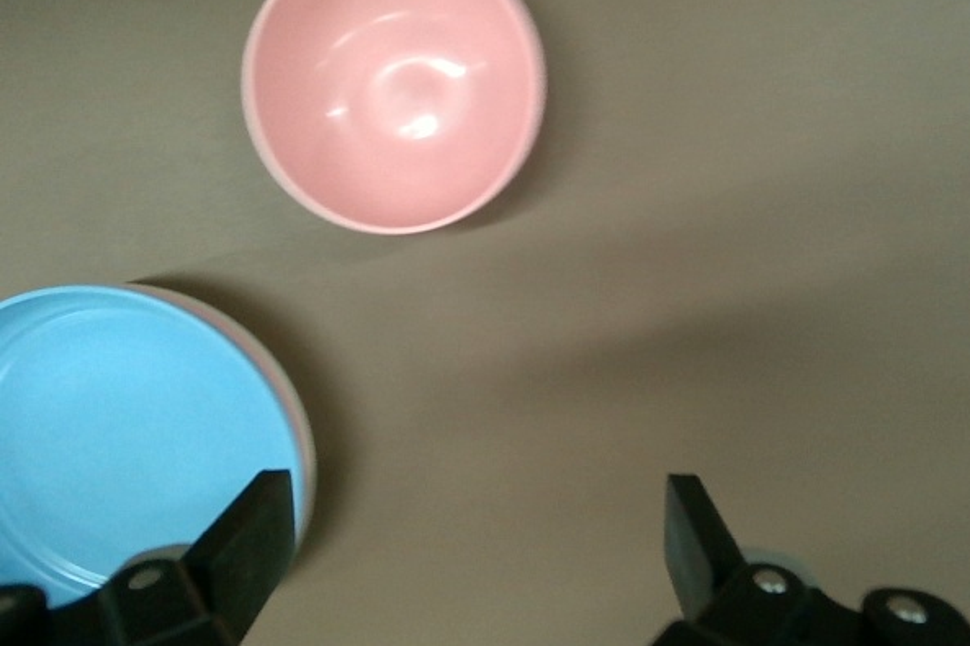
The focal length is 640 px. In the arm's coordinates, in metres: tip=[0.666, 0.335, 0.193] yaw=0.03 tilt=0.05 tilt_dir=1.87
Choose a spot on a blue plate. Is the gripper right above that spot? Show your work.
Blue plate: at (139, 419)
Going straight down, the gripper lands at: (510, 343)
Error right in the image ≈ -0.206 m
Error up in the image ≈ -0.039 m
Image right, in the arm's axes = (cos(yaw), sin(yaw)) = (cos(0.03), sin(0.03)) = (1.000, 0.030)
Image up, in the arm's axes = (-sin(yaw), cos(yaw)) = (-0.030, 1.000)
Move = error right × image right + error up × image up = -0.206 × (1.000, 0.030) + (-0.039) × (-0.030, 1.000) = (-0.205, -0.045) m
Goal = tip + move = (0.666, 0.335) + (-0.205, -0.045) = (0.461, 0.290) m
Length of the move = √((-0.205)² + (-0.045)²) = 0.210 m
Lined up (within 0.02 m)? 0.210 ≥ 0.02, so no
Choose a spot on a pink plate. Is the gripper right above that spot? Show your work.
Pink plate: at (395, 64)
Going straight down, the gripper lands at: (510, 343)
Error right in the image ≈ -0.058 m
Error up in the image ≈ 0.151 m
Image right, in the arm's axes = (cos(yaw), sin(yaw)) = (cos(0.03), sin(0.03)) = (1.000, 0.030)
Image up, in the arm's axes = (-sin(yaw), cos(yaw)) = (-0.030, 1.000)
Move = error right × image right + error up × image up = -0.058 × (1.000, 0.030) + 0.151 × (-0.030, 1.000) = (-0.063, 0.149) m
Goal = tip + move = (0.666, 0.335) + (-0.063, 0.149) = (0.603, 0.484) m
Length of the move = √((-0.063)² + 0.149²) = 0.162 m
Lined up (within 0.02 m)? 0.162 ≥ 0.02, so no
